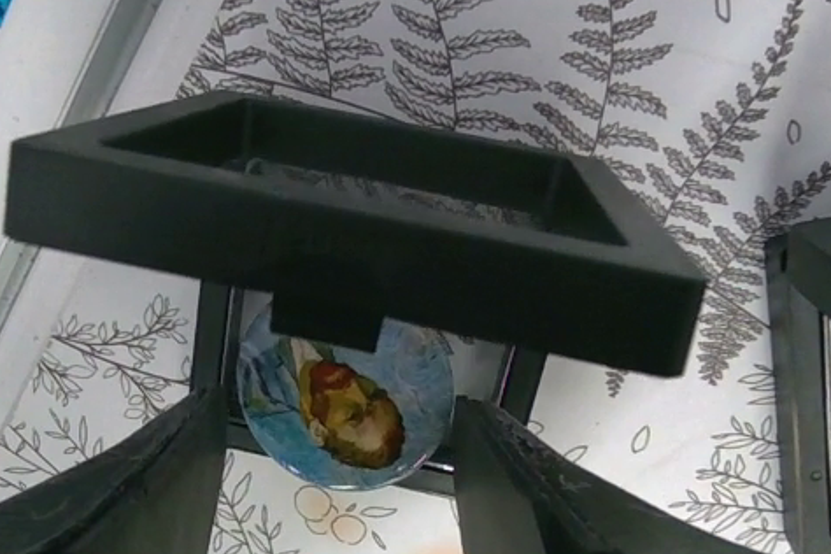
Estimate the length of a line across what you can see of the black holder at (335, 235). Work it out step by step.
True size: about 6.6 cm
Edge pixels: (11, 165), (702, 297)
Apparent size = sqrt((702 - 11)^2 + (297 - 165)^2) = 703 px
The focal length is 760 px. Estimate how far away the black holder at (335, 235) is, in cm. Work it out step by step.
Depth = focal length * true size / apparent size = 760 * 6.6 / 703 = 7.1 cm
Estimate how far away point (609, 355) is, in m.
0.071
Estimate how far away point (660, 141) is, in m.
0.137
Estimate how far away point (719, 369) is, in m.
0.150
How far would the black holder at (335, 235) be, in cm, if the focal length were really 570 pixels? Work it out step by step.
Depth = focal length * true size / apparent size = 570 * 6.6 / 703 = 5.4 cm
